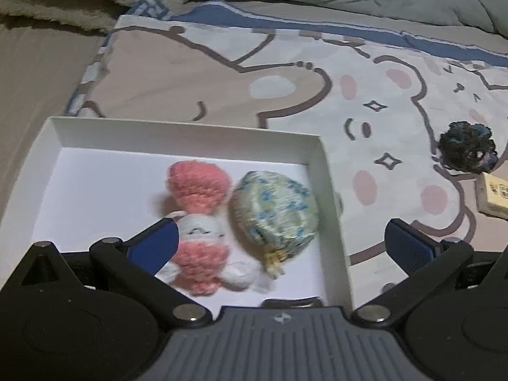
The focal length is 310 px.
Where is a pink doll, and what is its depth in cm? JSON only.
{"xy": [198, 219], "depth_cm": 24.6}
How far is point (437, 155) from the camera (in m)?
0.403
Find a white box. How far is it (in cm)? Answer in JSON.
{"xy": [326, 173], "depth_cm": 31.7}
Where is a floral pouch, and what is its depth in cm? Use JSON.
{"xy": [274, 213], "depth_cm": 28.3}
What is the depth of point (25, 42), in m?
0.434
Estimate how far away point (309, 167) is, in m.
0.359
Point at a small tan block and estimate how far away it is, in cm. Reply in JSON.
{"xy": [499, 199], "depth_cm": 33.5}
